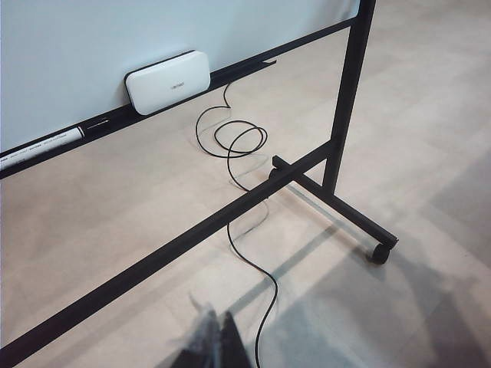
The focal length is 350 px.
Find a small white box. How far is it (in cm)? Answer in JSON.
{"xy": [166, 82], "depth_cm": 49.7}
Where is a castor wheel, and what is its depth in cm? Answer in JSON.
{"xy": [380, 253], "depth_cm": 106.7}
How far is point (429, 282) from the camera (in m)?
1.05
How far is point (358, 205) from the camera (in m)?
1.27
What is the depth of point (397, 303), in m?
1.00
